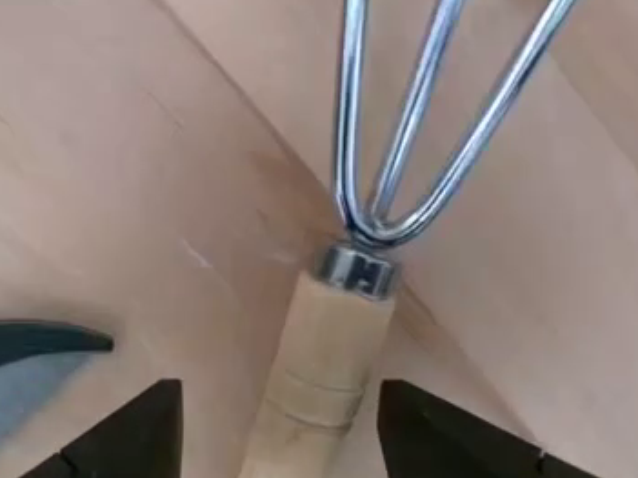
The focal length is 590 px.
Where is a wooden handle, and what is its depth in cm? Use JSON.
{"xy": [338, 322], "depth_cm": 9.6}
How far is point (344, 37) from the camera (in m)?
0.099
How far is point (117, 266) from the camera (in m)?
0.116
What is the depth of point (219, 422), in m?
0.122
